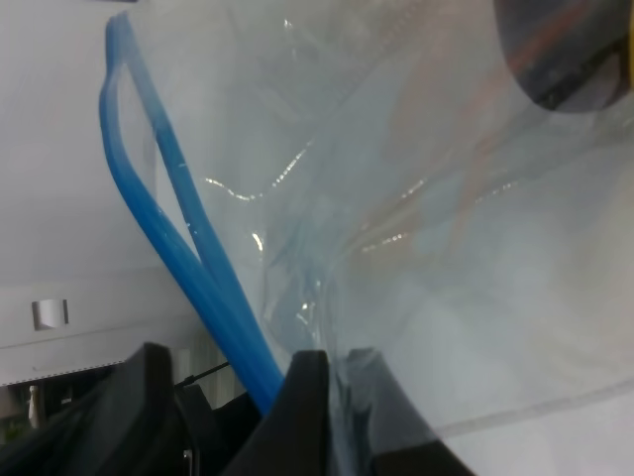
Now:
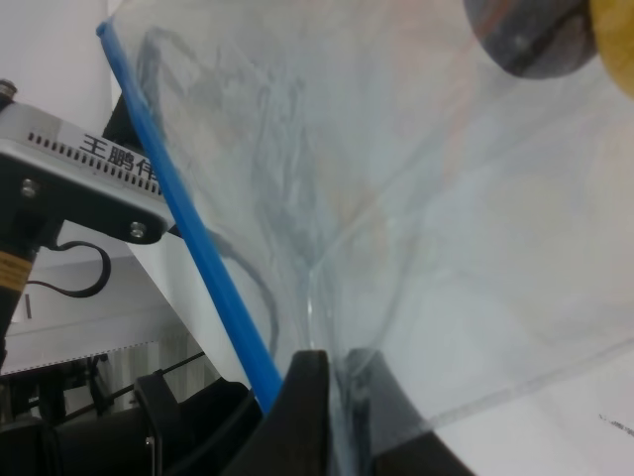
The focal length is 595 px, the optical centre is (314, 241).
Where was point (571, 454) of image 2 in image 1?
out of view
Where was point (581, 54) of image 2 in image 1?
moved
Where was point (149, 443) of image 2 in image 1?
[186, 456]
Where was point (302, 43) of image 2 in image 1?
[353, 55]
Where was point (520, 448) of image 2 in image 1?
out of view
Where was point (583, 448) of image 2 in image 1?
out of view
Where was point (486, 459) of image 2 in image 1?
out of view
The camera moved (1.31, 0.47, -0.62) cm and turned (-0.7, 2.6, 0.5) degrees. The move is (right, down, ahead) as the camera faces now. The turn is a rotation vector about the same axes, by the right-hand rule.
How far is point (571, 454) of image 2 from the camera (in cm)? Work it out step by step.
Same point in image 1: out of view, so can't triangulate
Depth by eye ≈ 24.3 cm
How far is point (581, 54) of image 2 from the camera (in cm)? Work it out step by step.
Same point in image 1: it moved, so can't triangulate
Depth by eye ≈ 21.1 cm
